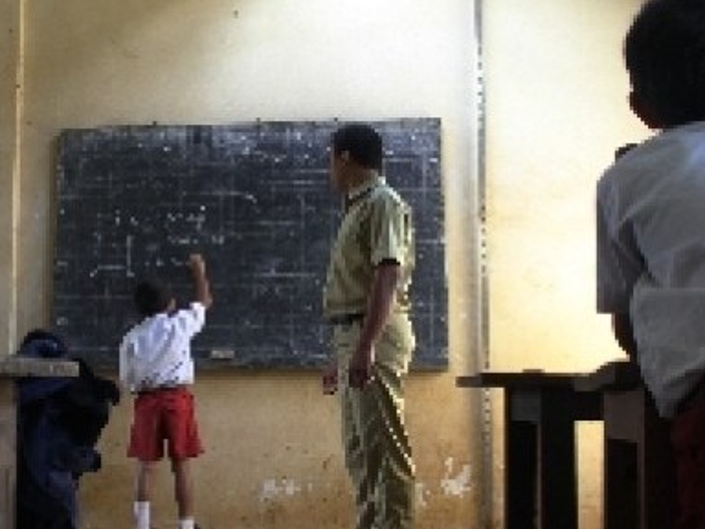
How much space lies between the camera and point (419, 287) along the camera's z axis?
6231 millimetres

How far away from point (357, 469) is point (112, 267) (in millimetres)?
2543

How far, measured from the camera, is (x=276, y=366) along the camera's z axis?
6.19m

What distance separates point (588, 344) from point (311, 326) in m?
1.34

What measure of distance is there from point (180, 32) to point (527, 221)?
6.63ft

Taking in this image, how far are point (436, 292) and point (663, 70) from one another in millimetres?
4484

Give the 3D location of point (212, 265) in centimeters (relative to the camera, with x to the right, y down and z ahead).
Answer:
(-70, 0, 622)

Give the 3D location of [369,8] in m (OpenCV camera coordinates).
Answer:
(0.09, -1.32, 6.49)

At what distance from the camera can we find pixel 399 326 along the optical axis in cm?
417

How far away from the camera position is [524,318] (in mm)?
6253

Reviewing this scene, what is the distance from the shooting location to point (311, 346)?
20.3 feet

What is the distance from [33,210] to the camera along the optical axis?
6356 mm

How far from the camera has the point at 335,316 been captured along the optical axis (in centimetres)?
426

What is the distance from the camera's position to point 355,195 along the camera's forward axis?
14.1 ft

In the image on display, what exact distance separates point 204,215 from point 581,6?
2.15 m

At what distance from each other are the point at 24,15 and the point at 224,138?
1283 mm

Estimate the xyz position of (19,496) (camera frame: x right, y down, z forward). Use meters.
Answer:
(-0.61, 0.43, 2.25)

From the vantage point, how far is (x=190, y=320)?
5.70 metres
